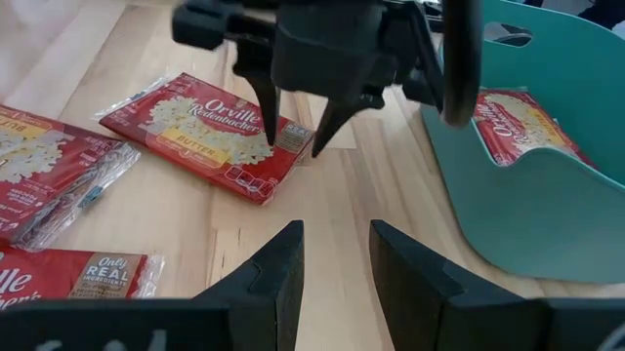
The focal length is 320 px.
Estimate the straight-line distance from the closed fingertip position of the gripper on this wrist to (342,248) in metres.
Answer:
0.137

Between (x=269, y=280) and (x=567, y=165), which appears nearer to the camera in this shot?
(x=269, y=280)

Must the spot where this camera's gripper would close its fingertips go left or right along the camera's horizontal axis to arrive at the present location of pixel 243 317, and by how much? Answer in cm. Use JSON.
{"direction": "left", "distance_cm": 2.0}

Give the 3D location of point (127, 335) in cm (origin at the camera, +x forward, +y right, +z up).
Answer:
(3.6, -2.1, -1.8)

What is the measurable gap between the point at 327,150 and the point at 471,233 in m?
0.144

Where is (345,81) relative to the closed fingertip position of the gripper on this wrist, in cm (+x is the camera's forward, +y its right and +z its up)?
(4.2, 0.5, 6.4)

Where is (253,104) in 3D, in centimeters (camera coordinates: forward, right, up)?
(31.3, -5.7, 7.0)

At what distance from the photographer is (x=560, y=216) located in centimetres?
19.1

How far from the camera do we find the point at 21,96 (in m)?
0.281

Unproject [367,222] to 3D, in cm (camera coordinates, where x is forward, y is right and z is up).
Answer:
(26.1, 4.6, -3.8)

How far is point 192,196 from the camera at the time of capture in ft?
0.809

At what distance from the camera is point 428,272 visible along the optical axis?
0.223ft

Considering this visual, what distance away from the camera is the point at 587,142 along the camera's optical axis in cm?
33.0

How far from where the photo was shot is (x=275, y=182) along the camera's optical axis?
0.253 metres

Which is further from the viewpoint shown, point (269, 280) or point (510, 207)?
point (510, 207)

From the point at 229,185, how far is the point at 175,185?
0.044 m

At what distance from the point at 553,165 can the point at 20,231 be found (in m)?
0.317

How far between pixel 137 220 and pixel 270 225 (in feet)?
0.308

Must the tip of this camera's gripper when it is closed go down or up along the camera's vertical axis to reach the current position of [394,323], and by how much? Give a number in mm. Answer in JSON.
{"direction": "down", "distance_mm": 20}

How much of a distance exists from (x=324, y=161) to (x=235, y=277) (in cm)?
23.5

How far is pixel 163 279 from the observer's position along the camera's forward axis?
7.93 inches

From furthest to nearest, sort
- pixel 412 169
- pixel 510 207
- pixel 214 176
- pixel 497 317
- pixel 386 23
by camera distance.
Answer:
pixel 412 169 → pixel 214 176 → pixel 510 207 → pixel 386 23 → pixel 497 317

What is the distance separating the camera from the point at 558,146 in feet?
0.995

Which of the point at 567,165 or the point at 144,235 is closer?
the point at 567,165

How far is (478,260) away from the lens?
256mm

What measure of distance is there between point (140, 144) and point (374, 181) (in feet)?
0.678

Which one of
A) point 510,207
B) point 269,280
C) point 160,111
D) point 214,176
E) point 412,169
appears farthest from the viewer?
point 412,169
